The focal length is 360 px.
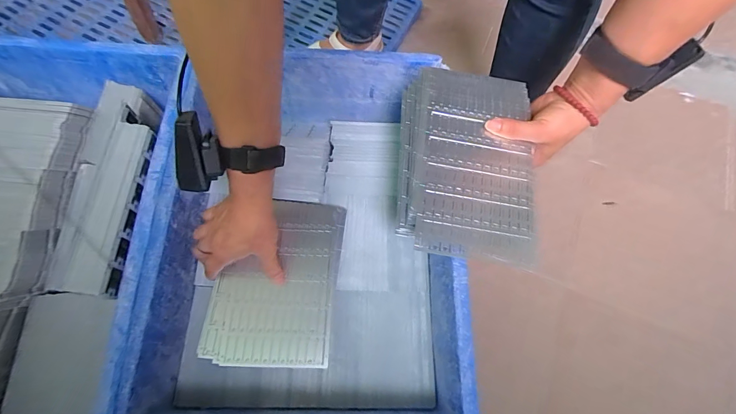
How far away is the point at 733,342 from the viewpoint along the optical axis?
2.219 feet

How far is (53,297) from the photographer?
0.403 metres

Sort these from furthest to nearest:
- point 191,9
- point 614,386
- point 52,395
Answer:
point 614,386
point 52,395
point 191,9

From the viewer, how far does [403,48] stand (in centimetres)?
93.6

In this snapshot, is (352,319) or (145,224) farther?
(352,319)

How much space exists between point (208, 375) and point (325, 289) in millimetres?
175

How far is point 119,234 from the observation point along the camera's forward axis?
1.234 ft

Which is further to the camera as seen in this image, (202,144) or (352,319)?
(352,319)

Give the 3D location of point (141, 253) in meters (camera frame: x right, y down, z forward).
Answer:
(-0.243, 0.050, 0.384)

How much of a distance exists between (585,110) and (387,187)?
0.850ft

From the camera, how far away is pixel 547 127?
378 millimetres

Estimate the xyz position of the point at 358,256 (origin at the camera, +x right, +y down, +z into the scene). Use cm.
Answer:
(-1.3, 6.8, 49.2)

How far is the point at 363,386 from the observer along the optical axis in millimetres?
433

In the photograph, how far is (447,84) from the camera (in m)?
0.422

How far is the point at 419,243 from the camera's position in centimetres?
35.6

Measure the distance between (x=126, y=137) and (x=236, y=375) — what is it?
1.009ft

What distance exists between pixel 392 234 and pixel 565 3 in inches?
14.14

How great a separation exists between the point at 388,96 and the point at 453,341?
1.200 ft

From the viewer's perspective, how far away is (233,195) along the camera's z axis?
1.205 feet

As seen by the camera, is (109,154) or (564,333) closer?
(109,154)

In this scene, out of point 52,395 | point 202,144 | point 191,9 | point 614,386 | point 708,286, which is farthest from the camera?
point 708,286

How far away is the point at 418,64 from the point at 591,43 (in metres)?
0.212

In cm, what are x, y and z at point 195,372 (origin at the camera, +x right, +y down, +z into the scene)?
(-20.9, 20.1, 43.5)
